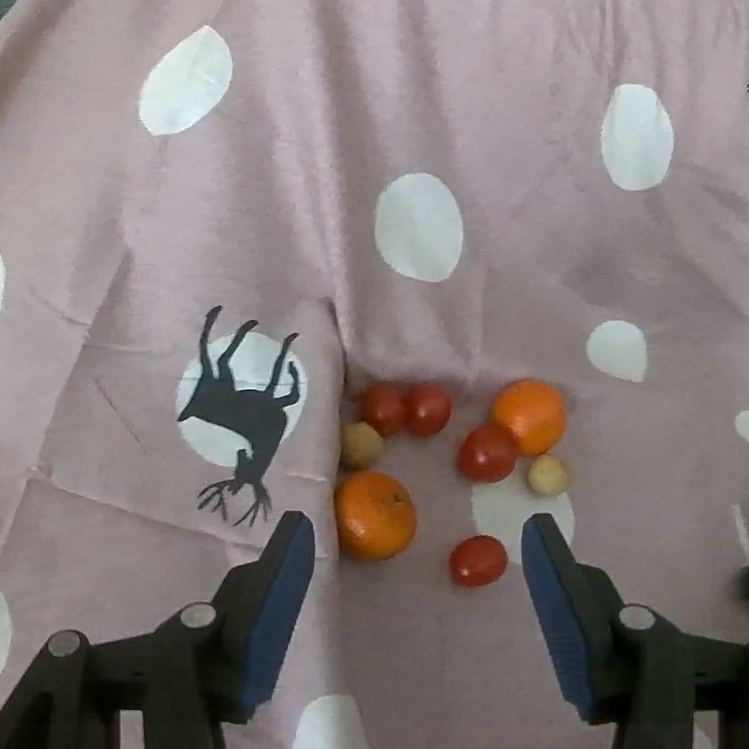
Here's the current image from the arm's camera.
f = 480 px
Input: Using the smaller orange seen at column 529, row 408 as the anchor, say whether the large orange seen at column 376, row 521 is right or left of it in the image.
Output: left
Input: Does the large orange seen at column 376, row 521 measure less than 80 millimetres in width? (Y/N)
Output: Y
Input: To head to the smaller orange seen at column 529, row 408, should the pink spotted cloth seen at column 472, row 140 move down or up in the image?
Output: down
